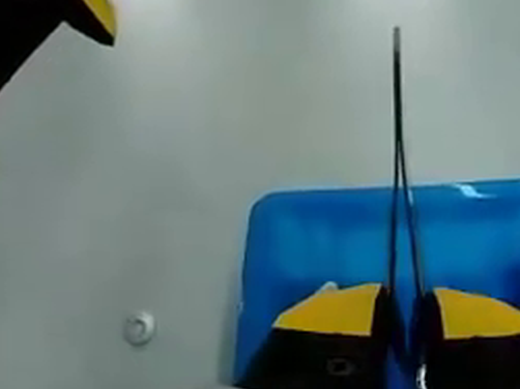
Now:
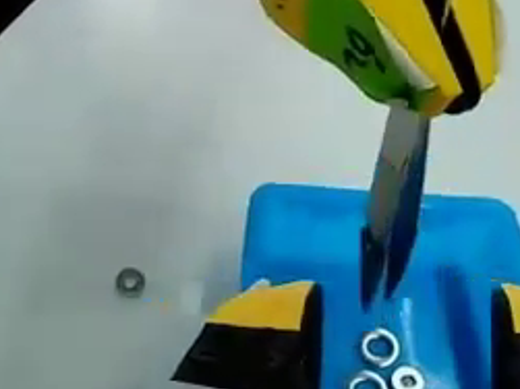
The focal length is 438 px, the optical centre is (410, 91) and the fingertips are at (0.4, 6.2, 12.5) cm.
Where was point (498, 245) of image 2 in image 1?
out of view
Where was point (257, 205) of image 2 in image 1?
[260, 213]
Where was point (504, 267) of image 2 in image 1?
out of view
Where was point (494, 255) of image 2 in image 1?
out of view
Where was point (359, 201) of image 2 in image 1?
[384, 199]
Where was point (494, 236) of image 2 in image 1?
out of view
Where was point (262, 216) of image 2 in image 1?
[266, 225]
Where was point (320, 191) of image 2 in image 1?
[336, 193]
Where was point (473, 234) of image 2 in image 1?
out of view
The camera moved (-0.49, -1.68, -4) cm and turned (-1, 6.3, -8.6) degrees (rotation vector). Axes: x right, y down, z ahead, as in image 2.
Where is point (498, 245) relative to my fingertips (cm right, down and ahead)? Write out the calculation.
In image 1: out of view, so can't triangulate
Depth ≈ 19.9 cm
Right of the camera ≈ 4.2 cm
Down from the camera ≈ 7.4 cm
Offset = (right, down, depth) - fingertips = (4.2, 7.4, 19.9) - (0.4, 6.2, 12.5) = (3.8, 1.2, 7.4) cm
Would the fingertips close on that exact spot? no
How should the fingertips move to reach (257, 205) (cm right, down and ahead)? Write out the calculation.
In image 1: (260, 213)
Lens distortion: significant, but it mostly cancels in the depth
Without the rotation = (260, 213) rotated by (1, -6.3, 8.6) degrees = (188, 182)
Shift in x = 188 - 257 = -69 px
Pixels from centre = 188 - 410 = -222 px
Depth = (focal length · move right - pixels from centre · move ahead) / shift = (438 · (-0.49) - (-222) · (-4)) / (-69) = (-214.62 - 888) / (-69) = -1102.62 / (-69) = 16.0 cm
Right of the camera ≈ -5.9 cm
Down from the camera ≈ 4.5 cm
Offset = (right, down, depth) - fingertips = (-5.9, 4.5, 16.0) - (0.4, 6.2, 12.5) = (-6.3, -1.7, 3.5) cm
Would the fingertips close on that exact spot? no
